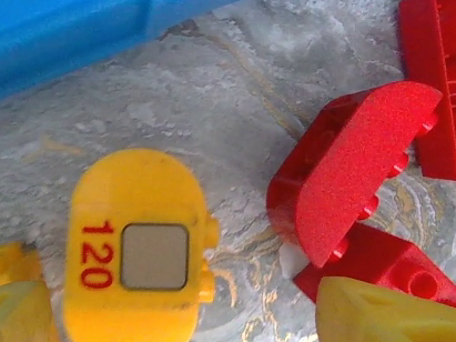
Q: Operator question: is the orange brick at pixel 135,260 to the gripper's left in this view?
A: Yes
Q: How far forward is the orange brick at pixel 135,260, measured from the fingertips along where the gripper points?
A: 1 inch
